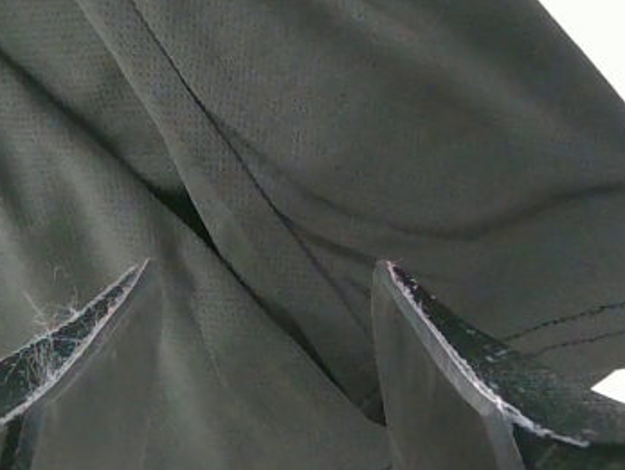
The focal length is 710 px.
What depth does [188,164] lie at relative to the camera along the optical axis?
0.593 feet

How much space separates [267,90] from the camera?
0.569 feet

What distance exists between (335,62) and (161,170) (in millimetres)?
53

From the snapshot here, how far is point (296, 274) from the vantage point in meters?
0.19

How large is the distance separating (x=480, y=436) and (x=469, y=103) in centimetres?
11.1

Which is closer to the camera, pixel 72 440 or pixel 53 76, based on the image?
pixel 72 440

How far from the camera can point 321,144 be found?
17.9cm

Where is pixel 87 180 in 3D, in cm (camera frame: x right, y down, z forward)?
(-5.9, -1.4, 18.2)

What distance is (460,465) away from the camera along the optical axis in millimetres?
84

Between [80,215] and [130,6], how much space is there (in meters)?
0.06

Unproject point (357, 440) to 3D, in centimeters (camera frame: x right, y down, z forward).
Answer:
(1.3, 6.0, 21.2)

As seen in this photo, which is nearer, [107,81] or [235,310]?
[107,81]

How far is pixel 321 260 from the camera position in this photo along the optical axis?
0.626ft

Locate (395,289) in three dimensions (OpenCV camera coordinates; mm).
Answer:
(15, 10, 129)

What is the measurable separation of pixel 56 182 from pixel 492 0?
0.12m

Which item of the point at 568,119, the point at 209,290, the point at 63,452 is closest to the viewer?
the point at 63,452

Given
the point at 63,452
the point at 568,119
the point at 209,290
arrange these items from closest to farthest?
the point at 63,452 < the point at 568,119 < the point at 209,290

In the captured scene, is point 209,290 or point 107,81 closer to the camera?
point 107,81

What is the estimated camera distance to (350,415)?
0.21 metres

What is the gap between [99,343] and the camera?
0.10m

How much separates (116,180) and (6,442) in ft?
0.40

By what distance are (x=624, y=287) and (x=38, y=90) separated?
0.16 meters

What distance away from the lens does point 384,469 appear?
21.4cm
